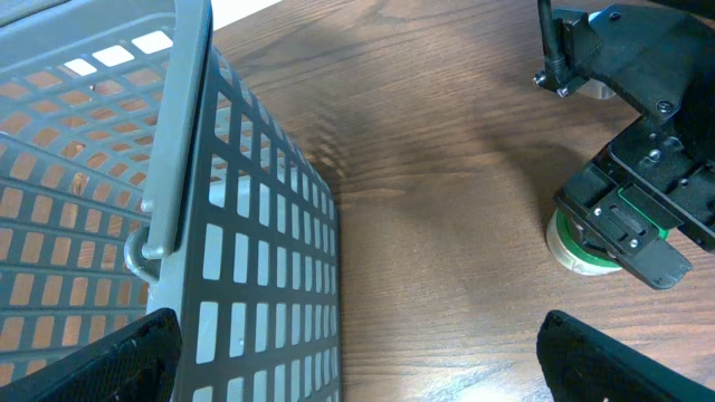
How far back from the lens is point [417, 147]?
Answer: 40.6 cm.
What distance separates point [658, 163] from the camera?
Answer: Close to 16.5 cm.
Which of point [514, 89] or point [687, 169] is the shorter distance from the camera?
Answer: The nearer one is point [687, 169].
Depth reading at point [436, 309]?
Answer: Estimated at 35.3 cm.
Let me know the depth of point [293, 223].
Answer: I'd say 26.2 cm.
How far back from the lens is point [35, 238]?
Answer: 32.1 cm from the camera.
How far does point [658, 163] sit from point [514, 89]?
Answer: They're about 24.7 cm apart.
